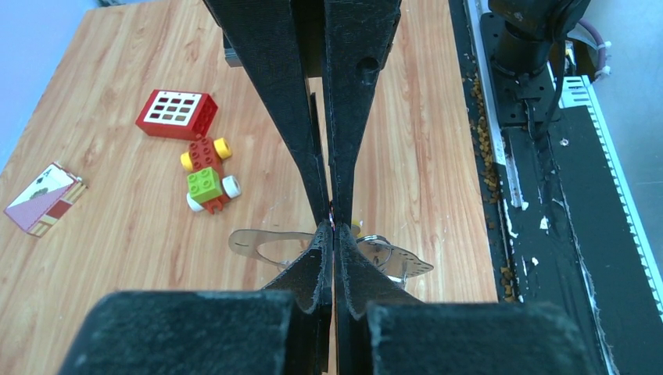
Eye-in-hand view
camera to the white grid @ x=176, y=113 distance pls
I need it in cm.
It's 47.2 cm away.

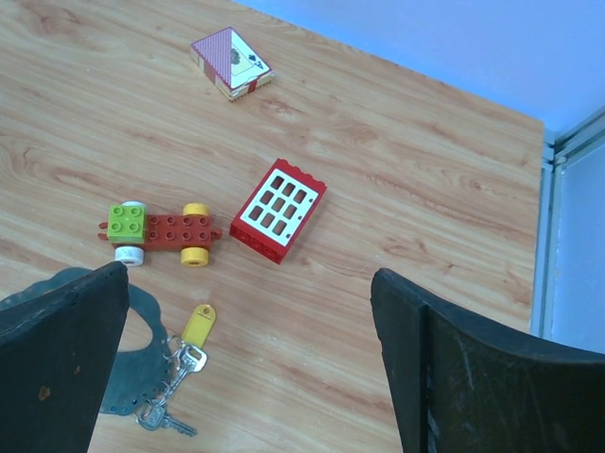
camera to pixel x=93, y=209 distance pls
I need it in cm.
It's 40.8 cm away.

